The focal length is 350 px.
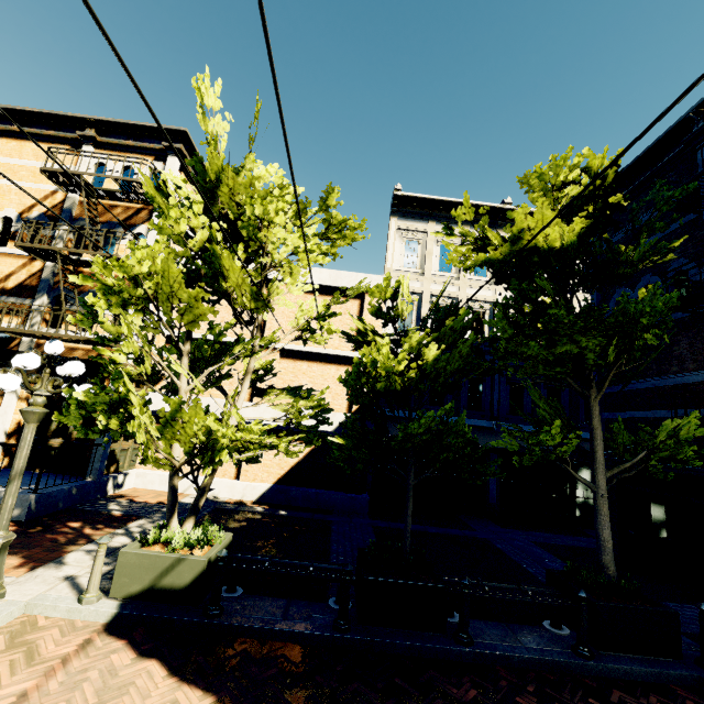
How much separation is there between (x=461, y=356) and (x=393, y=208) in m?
11.5

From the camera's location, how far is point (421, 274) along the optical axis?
15906 millimetres

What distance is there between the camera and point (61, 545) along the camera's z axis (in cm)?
697

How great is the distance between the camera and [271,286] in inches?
260

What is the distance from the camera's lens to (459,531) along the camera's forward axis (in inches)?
445

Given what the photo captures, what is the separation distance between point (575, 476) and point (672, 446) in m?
1.70

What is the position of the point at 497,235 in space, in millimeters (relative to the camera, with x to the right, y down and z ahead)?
(2889, -2300, 6977)

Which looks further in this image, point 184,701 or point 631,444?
point 631,444

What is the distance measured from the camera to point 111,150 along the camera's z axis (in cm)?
1262

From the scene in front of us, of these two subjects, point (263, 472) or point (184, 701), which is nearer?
point (184, 701)

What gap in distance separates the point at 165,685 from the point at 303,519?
690cm

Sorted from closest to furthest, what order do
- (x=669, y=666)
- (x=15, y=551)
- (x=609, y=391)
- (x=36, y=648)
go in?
(x=36, y=648) < (x=669, y=666) < (x=15, y=551) < (x=609, y=391)

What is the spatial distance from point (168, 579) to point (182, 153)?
1327 centimetres

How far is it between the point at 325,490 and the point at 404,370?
28.1 ft

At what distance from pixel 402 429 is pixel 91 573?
500cm

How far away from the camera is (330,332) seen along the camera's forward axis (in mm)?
7609

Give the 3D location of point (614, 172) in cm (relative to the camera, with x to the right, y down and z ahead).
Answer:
(436, -299, 585)

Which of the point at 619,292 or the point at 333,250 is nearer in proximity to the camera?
the point at 333,250

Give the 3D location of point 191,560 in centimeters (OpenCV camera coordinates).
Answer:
(-242, 315, 532)

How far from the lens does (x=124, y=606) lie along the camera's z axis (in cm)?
508

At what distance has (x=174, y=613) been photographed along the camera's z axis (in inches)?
199

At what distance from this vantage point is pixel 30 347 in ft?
36.1

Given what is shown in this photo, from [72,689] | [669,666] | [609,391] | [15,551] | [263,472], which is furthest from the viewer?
[263,472]
